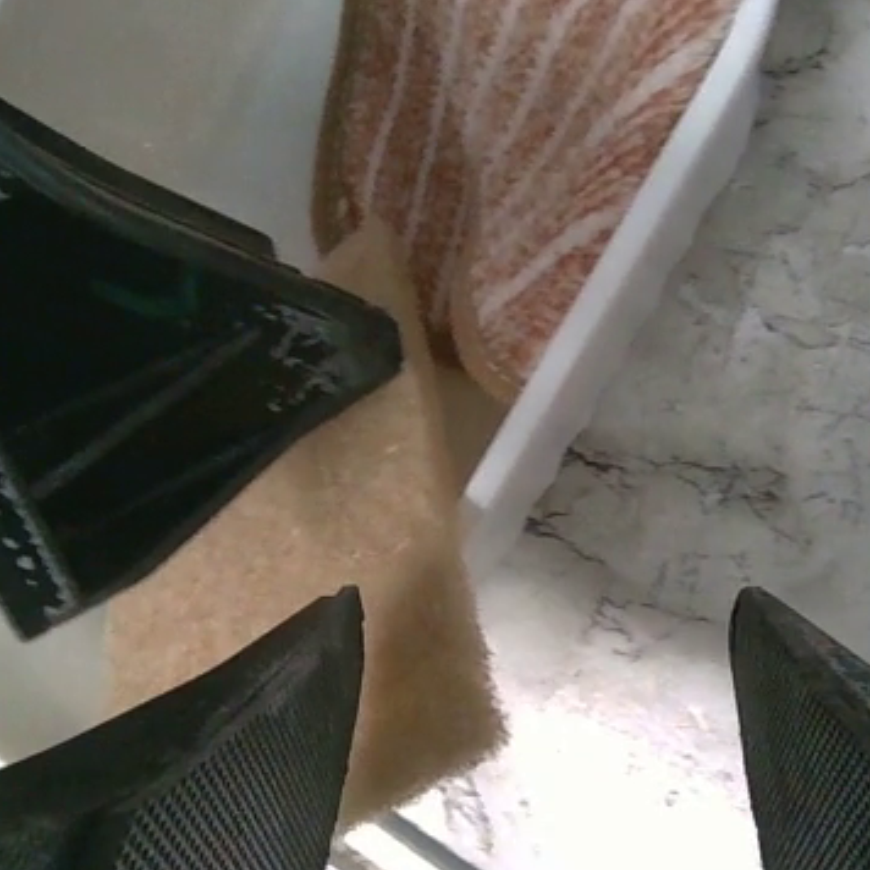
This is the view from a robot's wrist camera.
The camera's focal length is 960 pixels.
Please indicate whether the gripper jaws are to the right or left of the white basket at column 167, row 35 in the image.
right

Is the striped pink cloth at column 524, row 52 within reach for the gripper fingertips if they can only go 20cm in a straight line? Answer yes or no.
yes

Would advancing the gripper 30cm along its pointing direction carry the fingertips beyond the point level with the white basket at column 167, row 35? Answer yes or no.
yes

